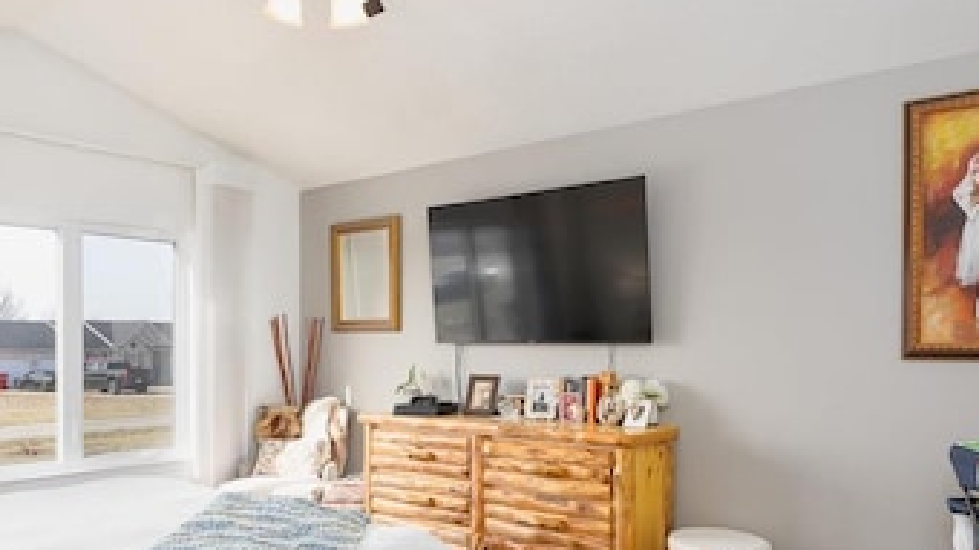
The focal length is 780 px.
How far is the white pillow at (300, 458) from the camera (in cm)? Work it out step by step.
Edge pixels: (274, 461), (332, 460)
Real span ≈ 36.5 cm
Span in pixels = √((332 − 274)² + (461 − 460)²) = 58 px
Distance from the camera = focal length × real span ÷ span in pixels = 780 × 36.5 ÷ 58 = 490.9 cm
